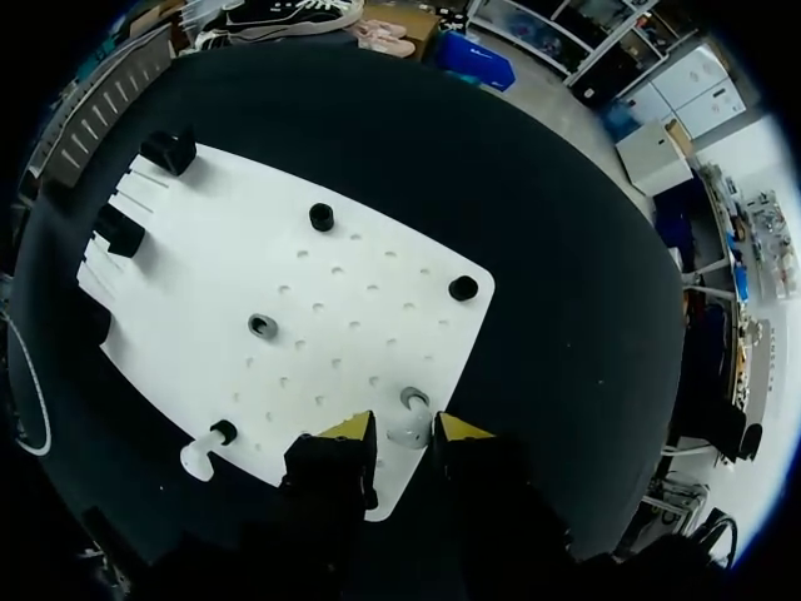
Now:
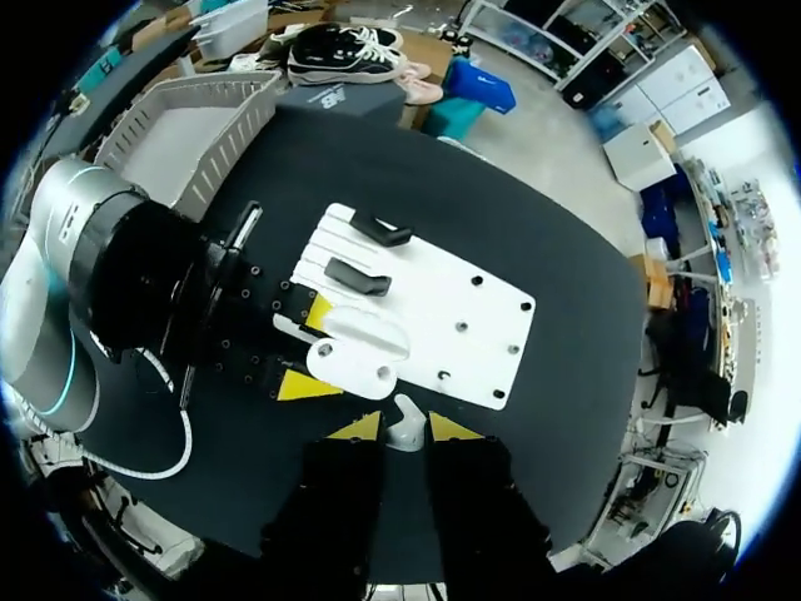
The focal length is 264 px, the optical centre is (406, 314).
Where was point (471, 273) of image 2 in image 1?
[313, 204]
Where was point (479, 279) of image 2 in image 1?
[323, 212]
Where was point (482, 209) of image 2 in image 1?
[384, 106]
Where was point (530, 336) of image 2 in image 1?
[473, 364]
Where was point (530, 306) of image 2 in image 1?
[470, 286]
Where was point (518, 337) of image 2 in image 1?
[434, 366]
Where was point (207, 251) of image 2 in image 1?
moved
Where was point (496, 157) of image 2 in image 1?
hidden
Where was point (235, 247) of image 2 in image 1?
moved
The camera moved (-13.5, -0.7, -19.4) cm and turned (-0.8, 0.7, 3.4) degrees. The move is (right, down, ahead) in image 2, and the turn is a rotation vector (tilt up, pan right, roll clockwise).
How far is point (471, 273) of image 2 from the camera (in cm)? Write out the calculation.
Match in image 1: (313, 204)
Lens distortion: too large to triangulate
Depth ≈ 31.9 cm
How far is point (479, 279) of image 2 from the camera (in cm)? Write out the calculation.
Match in image 1: (323, 212)
Lens distortion: too large to triangulate
Depth ≈ 31.1 cm
